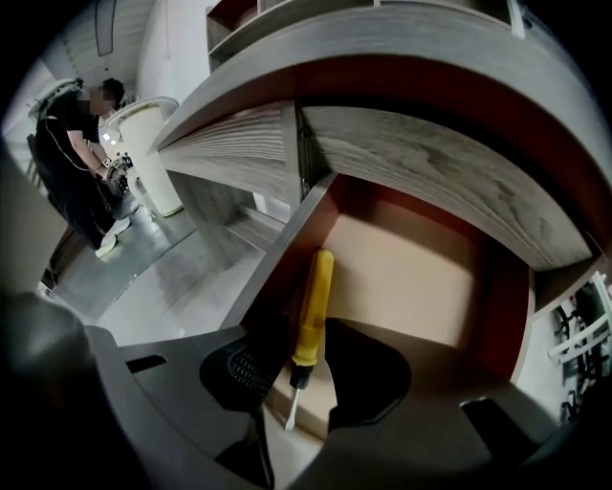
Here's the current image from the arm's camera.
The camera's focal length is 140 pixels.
Looking through the camera, point (181,280) is about 671mm away.
Looking through the camera, point (220,199) is about 626mm away.
Looking through the camera, point (215,193) is about 590mm away.
Looking through the camera, point (210,317) is about 652mm away.
Looking through the camera, point (183,277) is about 674mm away.
Looking through the camera, point (189,254) is about 662mm away.
